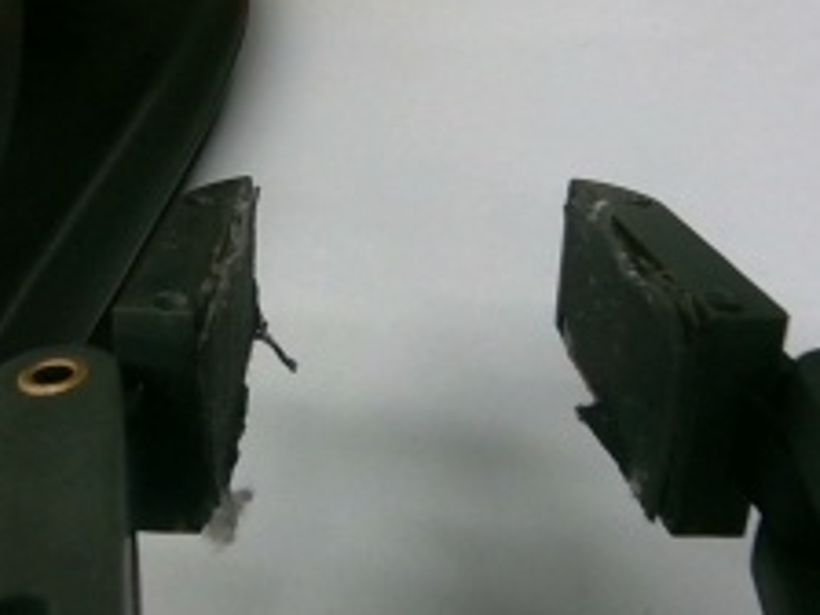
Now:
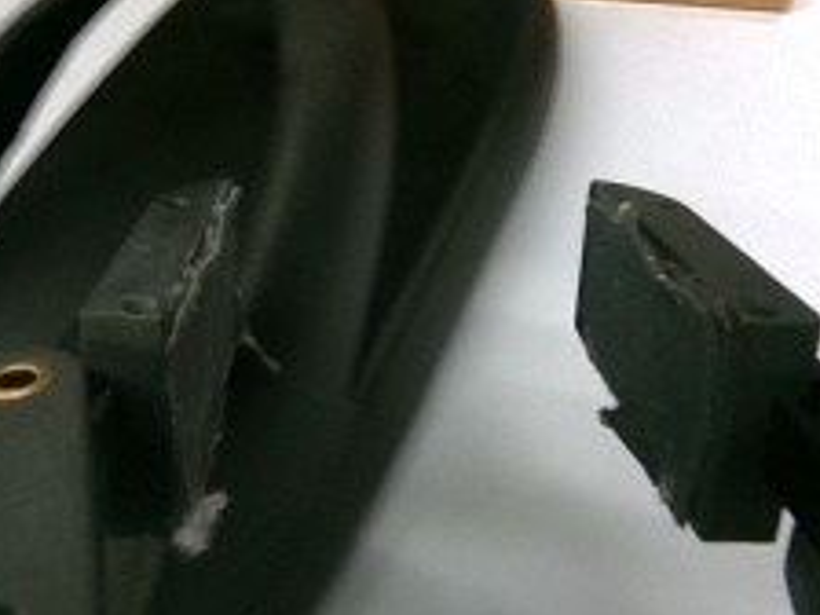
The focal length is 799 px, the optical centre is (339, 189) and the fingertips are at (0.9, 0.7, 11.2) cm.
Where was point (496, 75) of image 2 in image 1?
[171, 49]
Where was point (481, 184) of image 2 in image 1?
[138, 153]
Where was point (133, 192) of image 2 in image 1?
out of view
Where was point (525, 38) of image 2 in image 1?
[204, 11]
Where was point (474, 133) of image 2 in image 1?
[135, 105]
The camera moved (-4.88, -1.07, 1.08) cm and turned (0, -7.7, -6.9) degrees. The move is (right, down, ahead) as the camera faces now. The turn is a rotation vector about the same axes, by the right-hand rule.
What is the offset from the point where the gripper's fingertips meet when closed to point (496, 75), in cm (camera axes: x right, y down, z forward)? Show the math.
Same point in image 1: (171, 49)
Lens distortion: small
With the camera's turn undone = (171, 49) rotated by (0, 7.7, 6.9) degrees = (298, 39)
Disparity in x = 298 - 496 = -198 px
Pixels from centre = 298 - 339 = -41 px
Depth = (focal length × move right - pixels from centre × move ahead) / disparity = (799 × (-4.88) - (-41) × 1.08) / (-198) = (-3899.12 - (-44.28)) / (-198) = -3854.84 / (-198) = 19.5 cm
Right of the camera = (x - centre x) × depth / focal length = (496 - 339) × 19.5 / 799 = 3.8 cm
Down from the camera = (y - centre y) × depth / focal length = (75 - 189) × 19.5 / 799 = -2.8 cm
Offset = (right, down, depth) - fingertips = (3.8, -2.8, 19.5) - (0.9, 0.7, 11.2) = (2.9, -3.5, 8.3) cm
Would the fingertips close on that exact spot? no
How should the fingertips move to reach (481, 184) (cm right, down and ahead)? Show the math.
Same point in image 1: (138, 153)
Lens distortion: small
With the camera's turn undone = (138, 153) rotated by (0, 7.7, 6.9) degrees = (254, 137)
Disparity in x = 254 - 481 = -227 px
Pixels from centre = 254 - 339 = -85 px
Depth = (focal length × move right - pixels from centre × move ahead) / disparity = (799 × (-4.88) - (-85) × 1.08) / (-227) = (-3899.12 - (-91.8)) / (-227) = -3807.32 / (-227) = 16.8 cm
Right of the camera = (x - centre x) × depth / focal length = (481 - 339) × 16.8 / 799 = 3.0 cm
Down from the camera = (y - centre y) × depth / focal length = (184 - 189) × 16.8 / 799 = -0.1 cm
Offset = (right, down, depth) - fingertips = (3.0, -0.1, 16.8) - (0.9, 0.7, 11.2) = (2.1, -0.8, 5.6) cm
Would the fingertips close on that exact spot? no
